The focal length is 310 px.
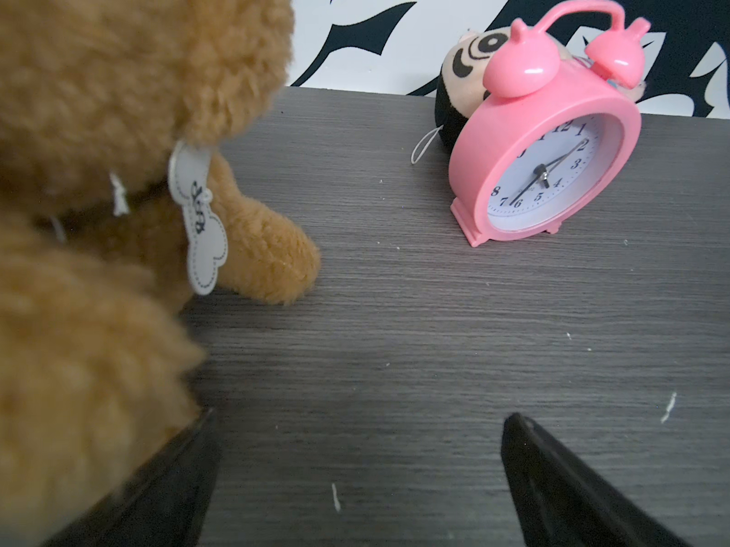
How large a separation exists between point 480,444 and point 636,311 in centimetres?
14.5

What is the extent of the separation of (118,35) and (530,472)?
0.434ft

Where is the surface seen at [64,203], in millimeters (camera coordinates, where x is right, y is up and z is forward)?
(-73, 16, 71)

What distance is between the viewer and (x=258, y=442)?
14.4 centimetres

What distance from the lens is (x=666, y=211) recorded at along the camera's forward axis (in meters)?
0.273

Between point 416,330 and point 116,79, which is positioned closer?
point 116,79

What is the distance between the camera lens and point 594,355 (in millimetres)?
186

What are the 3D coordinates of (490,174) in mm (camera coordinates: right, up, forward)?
(72, 53, 177)

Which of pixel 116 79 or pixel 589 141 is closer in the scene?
pixel 116 79

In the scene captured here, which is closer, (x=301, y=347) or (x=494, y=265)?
(x=301, y=347)

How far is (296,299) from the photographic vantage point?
0.188 meters

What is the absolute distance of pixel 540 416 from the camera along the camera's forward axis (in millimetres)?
163

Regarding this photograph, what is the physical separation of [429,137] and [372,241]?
0.506ft

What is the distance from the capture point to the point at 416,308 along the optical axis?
193 mm

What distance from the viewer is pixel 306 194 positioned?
24.5cm

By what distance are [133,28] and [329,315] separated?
0.478 feet

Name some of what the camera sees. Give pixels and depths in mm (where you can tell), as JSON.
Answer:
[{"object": "brown teddy bear", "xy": [51, 236]}, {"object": "pink alarm clock", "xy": [539, 165], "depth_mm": 187}]

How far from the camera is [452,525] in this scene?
135 mm
